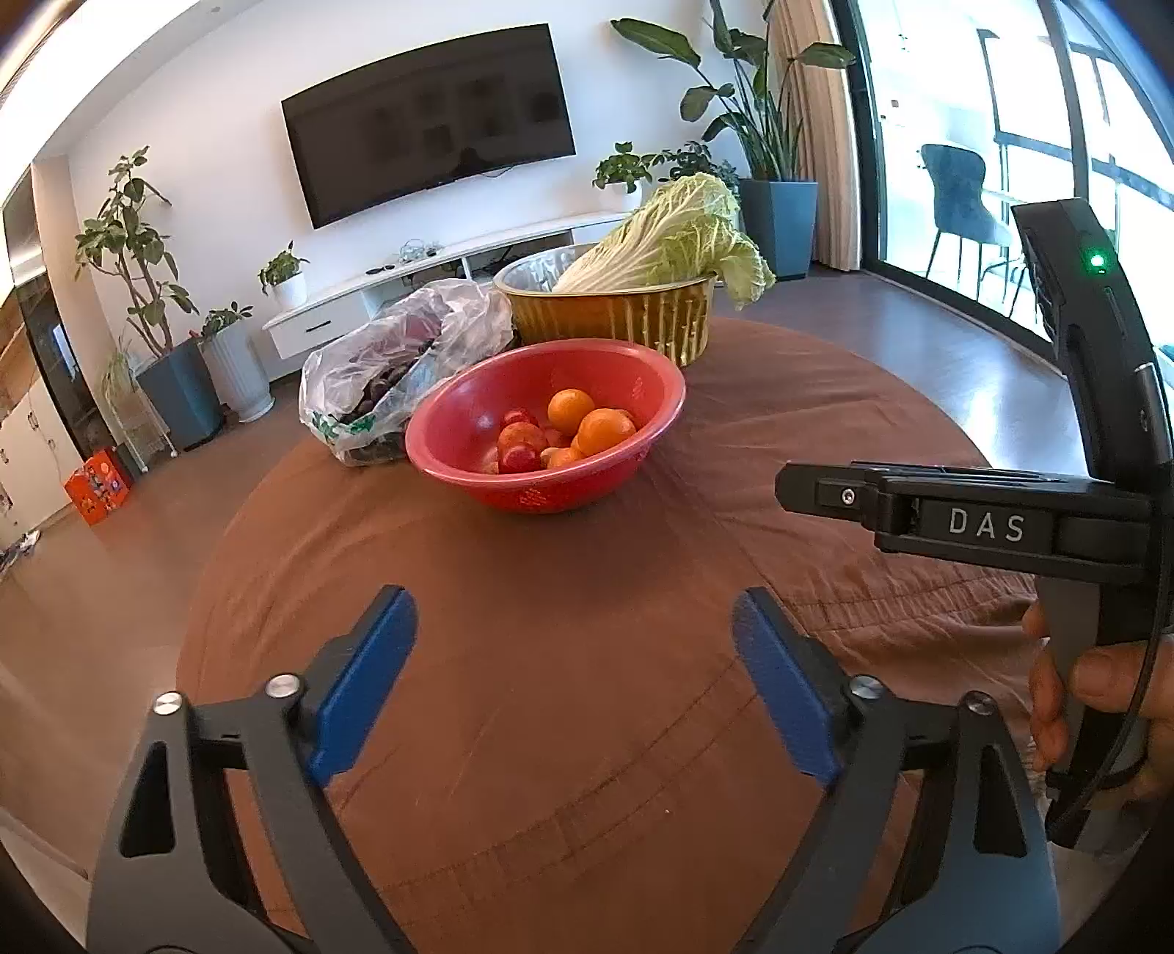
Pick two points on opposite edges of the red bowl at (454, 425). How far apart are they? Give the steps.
Actual span: about 17.8 cm
Edges: (412, 462), (684, 394)
Span in the image = sqrt((684 - 412)^2 + (462 - 394)^2) = 280 px
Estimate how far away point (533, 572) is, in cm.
26.0
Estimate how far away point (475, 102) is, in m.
1.584
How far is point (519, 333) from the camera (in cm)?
45.4
